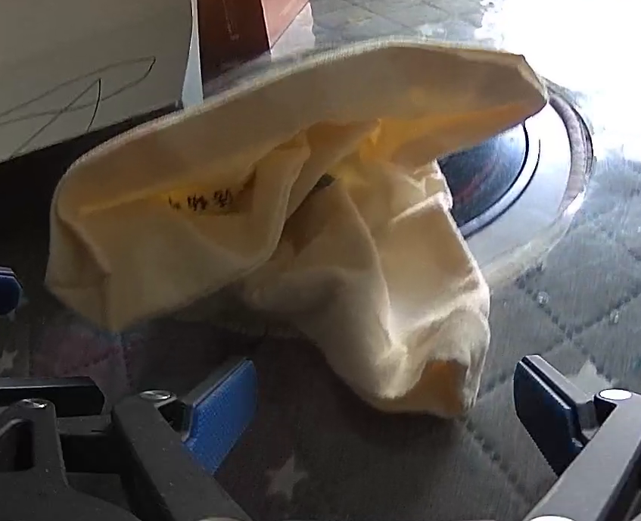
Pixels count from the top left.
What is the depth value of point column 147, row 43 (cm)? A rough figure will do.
40

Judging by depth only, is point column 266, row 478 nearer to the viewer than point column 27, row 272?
yes

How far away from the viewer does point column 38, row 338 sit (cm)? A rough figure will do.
26

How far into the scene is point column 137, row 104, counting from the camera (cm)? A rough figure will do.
37

